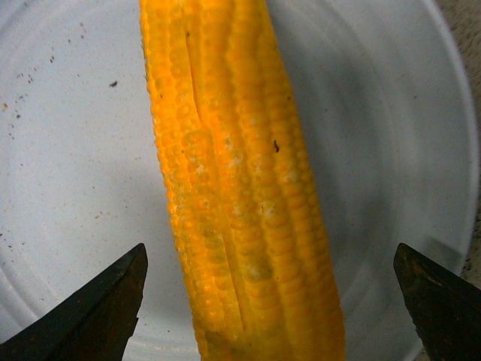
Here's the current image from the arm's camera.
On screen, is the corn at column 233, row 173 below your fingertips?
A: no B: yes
A

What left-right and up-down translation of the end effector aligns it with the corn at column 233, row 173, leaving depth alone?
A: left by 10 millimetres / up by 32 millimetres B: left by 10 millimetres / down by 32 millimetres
A

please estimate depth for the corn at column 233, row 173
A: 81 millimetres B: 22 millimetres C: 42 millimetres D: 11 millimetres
A

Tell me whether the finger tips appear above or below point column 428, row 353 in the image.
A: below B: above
B

